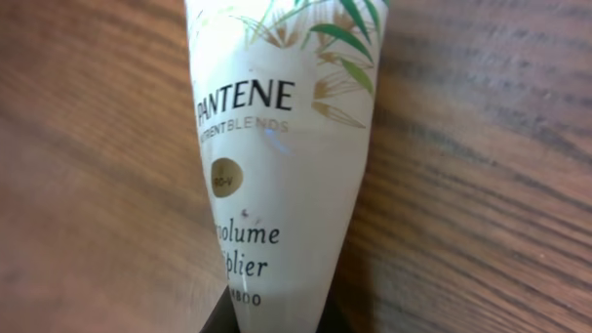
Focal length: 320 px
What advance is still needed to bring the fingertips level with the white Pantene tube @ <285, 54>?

1.1 cm

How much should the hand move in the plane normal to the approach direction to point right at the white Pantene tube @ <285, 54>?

0.2 cm right / 6.6 cm up

